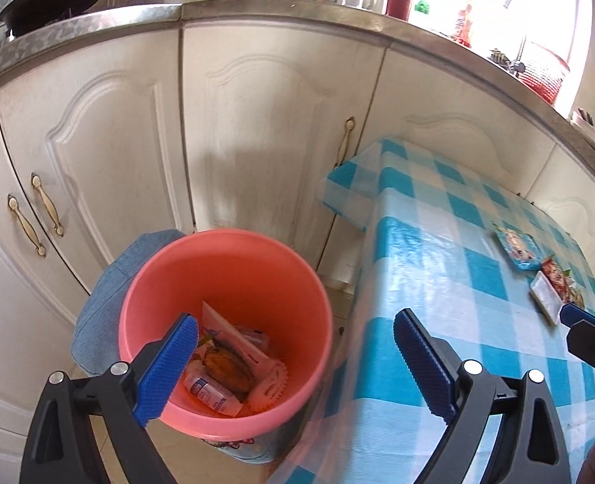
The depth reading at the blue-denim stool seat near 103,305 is 24 cm.
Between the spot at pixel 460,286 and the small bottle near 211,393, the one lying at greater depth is the small bottle near 211,393.
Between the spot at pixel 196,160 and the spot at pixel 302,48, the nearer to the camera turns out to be the spot at pixel 302,48.
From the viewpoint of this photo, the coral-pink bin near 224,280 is 34 cm away.
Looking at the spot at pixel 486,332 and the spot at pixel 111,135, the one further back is the spot at pixel 111,135.
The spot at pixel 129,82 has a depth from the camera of 33 cm.
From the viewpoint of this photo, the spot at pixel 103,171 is 37 cm away.
